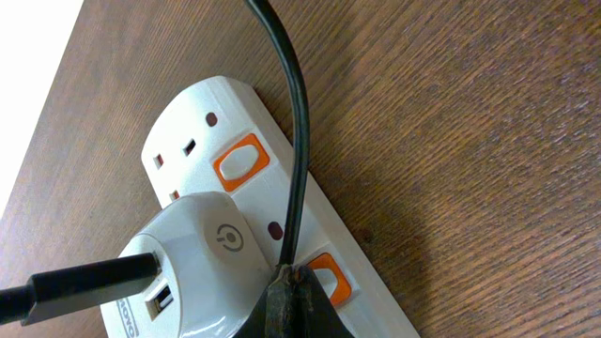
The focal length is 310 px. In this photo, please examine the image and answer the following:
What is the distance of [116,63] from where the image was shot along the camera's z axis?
9.32 inches

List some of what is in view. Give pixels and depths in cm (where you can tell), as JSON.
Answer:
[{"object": "white adapter", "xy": [202, 249], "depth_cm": 8.6}, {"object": "thin black lead", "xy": [296, 122]}, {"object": "socket", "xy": [202, 141], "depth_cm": 13.3}]

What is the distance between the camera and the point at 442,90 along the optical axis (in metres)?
0.104

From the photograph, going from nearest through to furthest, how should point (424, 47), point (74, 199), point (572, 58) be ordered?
point (572, 58) → point (424, 47) → point (74, 199)

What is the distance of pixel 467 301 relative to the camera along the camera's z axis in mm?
98

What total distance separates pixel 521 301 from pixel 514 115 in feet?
0.184

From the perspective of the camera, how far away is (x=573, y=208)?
8.5 cm

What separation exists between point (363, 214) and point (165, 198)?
0.093 meters

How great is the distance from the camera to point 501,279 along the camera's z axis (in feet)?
0.306

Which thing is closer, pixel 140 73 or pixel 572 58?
pixel 572 58

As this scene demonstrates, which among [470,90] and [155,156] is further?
[155,156]

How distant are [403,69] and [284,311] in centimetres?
9.2

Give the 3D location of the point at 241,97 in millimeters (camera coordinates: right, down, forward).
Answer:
(-24, -31, 132)

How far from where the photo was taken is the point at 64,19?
0.893 feet

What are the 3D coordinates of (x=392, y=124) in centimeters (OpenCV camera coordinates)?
(3.5, -1.6, 11.4)

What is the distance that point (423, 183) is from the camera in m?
0.107

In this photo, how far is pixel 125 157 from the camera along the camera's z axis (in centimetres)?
22.5

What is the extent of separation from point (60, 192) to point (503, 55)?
14.19 inches
